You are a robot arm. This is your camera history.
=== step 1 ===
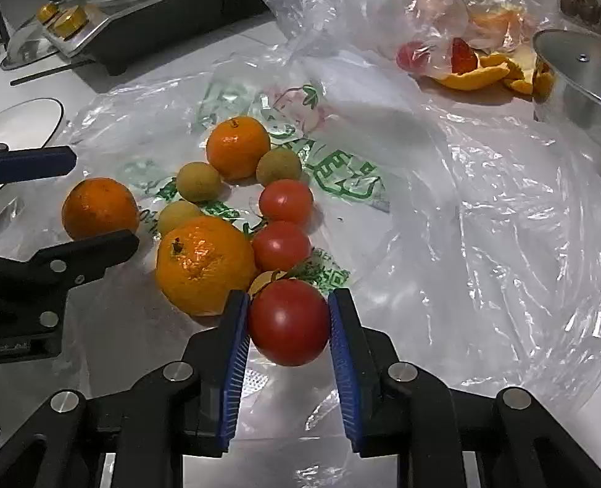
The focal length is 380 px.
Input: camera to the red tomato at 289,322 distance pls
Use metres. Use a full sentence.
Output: Measured from the camera, the red tomato at 289,322 is 0.110 metres away.
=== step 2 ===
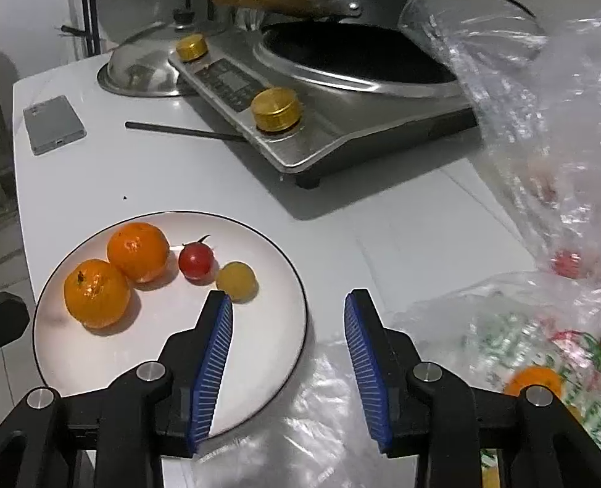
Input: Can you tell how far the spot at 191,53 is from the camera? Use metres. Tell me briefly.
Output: The depth of the spot at 191,53 is 0.418 metres.
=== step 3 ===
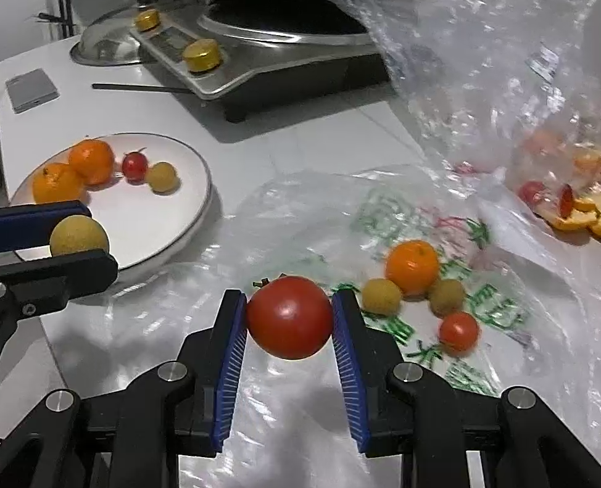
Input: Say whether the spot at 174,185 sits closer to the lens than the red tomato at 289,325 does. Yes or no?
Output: No.
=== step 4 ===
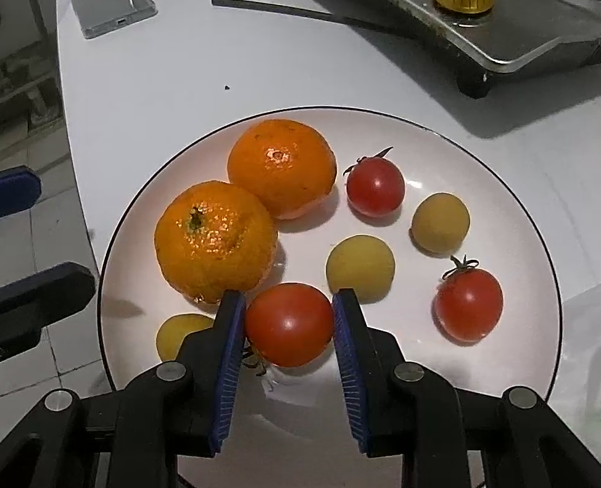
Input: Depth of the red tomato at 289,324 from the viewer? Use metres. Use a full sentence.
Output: In camera coordinates, the red tomato at 289,324 has a depth of 0.113 metres.
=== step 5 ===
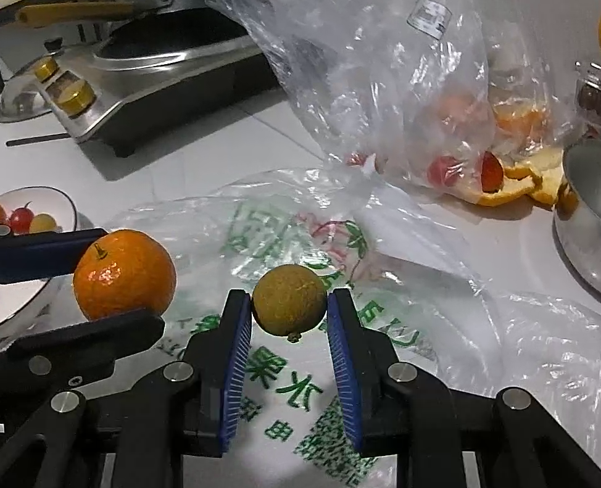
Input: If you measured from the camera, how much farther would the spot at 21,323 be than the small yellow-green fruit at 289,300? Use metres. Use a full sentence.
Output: From the viewpoint, the spot at 21,323 is farther than the small yellow-green fruit at 289,300 by approximately 0.088 metres.
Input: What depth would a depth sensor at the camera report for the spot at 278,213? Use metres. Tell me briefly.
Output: The spot at 278,213 sits 0.271 metres from the camera.
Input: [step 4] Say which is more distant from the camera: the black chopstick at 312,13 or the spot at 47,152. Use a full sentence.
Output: Of the black chopstick at 312,13 and the spot at 47,152, the one sitting further away is the spot at 47,152.
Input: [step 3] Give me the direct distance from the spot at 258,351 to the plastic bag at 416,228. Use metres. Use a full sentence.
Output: As the crow flies, the spot at 258,351 to the plastic bag at 416,228 is 0.158 metres.
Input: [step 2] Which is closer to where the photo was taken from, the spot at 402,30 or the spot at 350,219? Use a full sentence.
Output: Of the spot at 402,30 and the spot at 350,219, the camera is closer to the spot at 350,219.
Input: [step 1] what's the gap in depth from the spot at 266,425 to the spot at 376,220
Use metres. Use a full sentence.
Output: The depth gap between the spot at 266,425 and the farther spot at 376,220 is 0.064 metres.
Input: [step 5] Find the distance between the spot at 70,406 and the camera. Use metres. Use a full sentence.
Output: The image puts the spot at 70,406 at a depth of 0.065 metres.
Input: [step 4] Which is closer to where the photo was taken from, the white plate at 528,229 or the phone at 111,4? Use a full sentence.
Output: Of the two, the white plate at 528,229 and the phone at 111,4, the one nearest the camera is the white plate.
